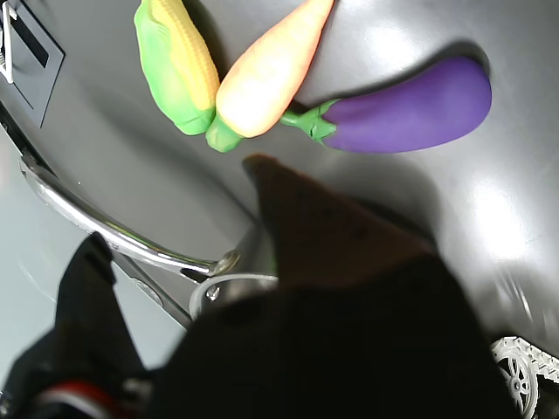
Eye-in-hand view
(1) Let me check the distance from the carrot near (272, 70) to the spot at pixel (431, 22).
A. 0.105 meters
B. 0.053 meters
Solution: A
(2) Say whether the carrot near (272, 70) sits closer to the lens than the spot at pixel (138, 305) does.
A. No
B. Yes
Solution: B
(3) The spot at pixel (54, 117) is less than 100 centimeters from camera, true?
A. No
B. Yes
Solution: B
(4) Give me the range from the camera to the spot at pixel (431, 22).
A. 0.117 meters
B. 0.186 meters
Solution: B
